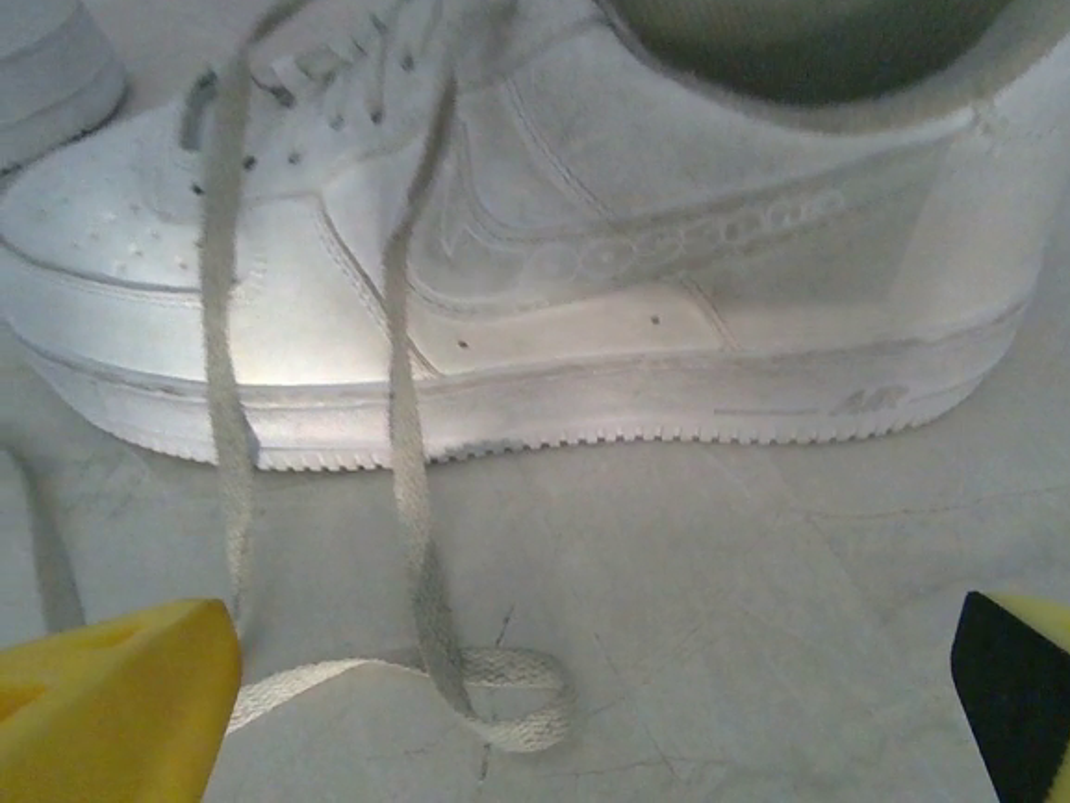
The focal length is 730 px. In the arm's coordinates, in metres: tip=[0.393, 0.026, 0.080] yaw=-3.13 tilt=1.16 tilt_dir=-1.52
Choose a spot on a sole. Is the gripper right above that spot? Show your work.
Sole: at (876, 390)
Going straight down, the gripper lands at: (623, 754)
Offset right in the image ≈ 0.062 m
Offset up in the image ≈ 0.070 m
Image right, in the arm's axes = (cos(yaw), sin(yaw)) = (cos(-3.13), sin(-3.13)) = (-1.000, -0.012)
Image up, in the arm's axes = (-sin(yaw), cos(yaw)) = (0.012, -1.000)
Move = offset right × image right + offset up × image up = 0.062 × (-1.000, -0.012) + 0.070 × (0.012, -1.000) = (-0.061, -0.071) m
Goal = tip + move = (0.393, 0.026) + (-0.061, -0.071) = (0.332, -0.045) m
Distance to move = √((-0.061)² + (-0.071)²) = 0.094 m
Lined up (within 0.02 m)? 0.094 ≥ 0.02, so no
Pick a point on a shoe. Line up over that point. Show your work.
Shoe: at (63, 84)
Going straight down, the gripper lands at: (623, 754)
Offset right in the image ≈ -0.223 m
Offset up in the image ≈ 0.247 m
Image right, in the arm's axes = (cos(yaw), sin(yaw)) = (cos(-3.13), sin(-3.13)) = (-1.000, -0.012)
Image up, in the arm's axes = (-sin(yaw), cos(yaw)) = (0.012, -1.000)
Move = offset right × image right + offset up × image up = -0.223 × (-1.000, -0.012) + 0.247 × (0.012, -1.000) = (0.226, -0.244) m
Goal = tip + move = (0.393, 0.026) + (0.226, -0.244) = (0.619, -0.218) m
Distance to move = √(0.226² + (-0.244)²) = 0.333 m
Lined up before the move (within 0.02 m)? 0.333 ≥ 0.02, so no
